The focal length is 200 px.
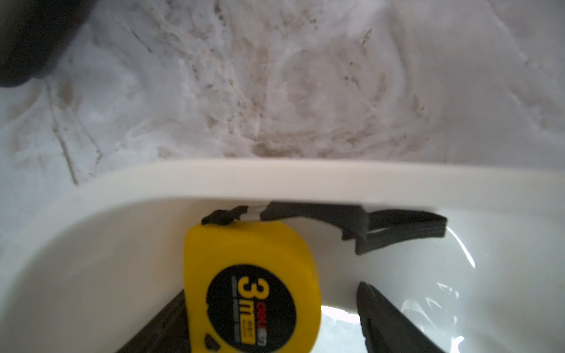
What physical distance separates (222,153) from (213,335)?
70 mm

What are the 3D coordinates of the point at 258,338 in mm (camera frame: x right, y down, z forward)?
(-8, 53, 73)

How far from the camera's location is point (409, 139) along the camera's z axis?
0.087 meters

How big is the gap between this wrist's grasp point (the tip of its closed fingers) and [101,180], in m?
0.106

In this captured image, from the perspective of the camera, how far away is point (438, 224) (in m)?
0.083

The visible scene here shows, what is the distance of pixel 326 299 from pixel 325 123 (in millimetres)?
80

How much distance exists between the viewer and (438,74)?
0.271 feet

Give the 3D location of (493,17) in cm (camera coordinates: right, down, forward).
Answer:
(8.4, -6.2, 7.9)

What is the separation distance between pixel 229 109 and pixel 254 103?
0.012 metres

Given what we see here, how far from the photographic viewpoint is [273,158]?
93 mm

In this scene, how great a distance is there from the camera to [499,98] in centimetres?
8.2

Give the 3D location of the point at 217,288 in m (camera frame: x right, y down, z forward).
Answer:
(-0.022, 0.035, 0.072)

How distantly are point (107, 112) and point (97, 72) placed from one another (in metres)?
0.017

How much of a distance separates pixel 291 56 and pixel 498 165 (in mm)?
100

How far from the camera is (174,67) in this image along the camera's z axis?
0.091 metres

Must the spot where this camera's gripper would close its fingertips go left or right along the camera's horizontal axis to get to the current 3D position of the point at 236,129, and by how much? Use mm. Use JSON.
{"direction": "left", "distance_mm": 20}

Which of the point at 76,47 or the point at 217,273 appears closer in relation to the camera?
the point at 217,273

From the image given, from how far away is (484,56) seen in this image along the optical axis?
0.264 ft

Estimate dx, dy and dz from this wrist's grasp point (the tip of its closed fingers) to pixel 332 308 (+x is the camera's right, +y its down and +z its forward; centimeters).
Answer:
(2.7, 0.8, 0.4)

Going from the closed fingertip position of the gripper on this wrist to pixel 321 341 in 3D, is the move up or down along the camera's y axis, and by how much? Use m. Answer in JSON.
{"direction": "down", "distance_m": 0.025}

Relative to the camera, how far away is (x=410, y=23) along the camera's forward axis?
0.266 ft

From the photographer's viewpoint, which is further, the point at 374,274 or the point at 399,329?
the point at 374,274

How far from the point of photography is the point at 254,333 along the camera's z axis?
7.2 cm

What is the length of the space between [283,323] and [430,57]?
0.375 ft
